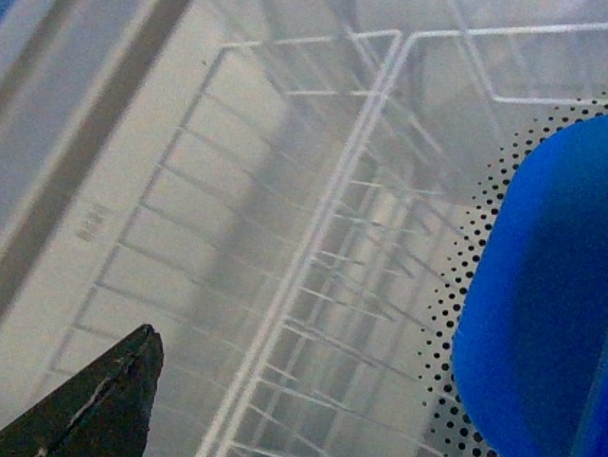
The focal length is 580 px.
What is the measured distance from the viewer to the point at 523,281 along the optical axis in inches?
4.52

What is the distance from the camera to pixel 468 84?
16.58 inches

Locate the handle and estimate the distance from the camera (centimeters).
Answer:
(582, 309), 10.6 centimeters

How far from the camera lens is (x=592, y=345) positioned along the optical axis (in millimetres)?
102

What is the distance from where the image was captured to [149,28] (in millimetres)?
224

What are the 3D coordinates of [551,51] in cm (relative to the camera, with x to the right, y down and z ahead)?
(15.3, -11.0, 34.7)

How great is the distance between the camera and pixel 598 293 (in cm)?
10.5

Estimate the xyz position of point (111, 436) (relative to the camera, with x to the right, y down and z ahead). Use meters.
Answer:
(-0.028, 0.030, 0.085)

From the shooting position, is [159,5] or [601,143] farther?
[159,5]

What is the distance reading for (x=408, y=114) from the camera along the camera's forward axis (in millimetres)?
497

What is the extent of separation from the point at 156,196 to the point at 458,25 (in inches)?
12.06

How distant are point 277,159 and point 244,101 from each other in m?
0.075

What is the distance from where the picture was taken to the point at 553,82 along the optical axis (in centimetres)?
37.0

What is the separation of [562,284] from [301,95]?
493 mm

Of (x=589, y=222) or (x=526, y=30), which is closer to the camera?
(x=589, y=222)

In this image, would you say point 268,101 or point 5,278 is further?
point 268,101

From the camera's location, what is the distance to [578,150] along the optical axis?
0.120 metres

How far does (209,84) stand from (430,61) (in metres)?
0.226
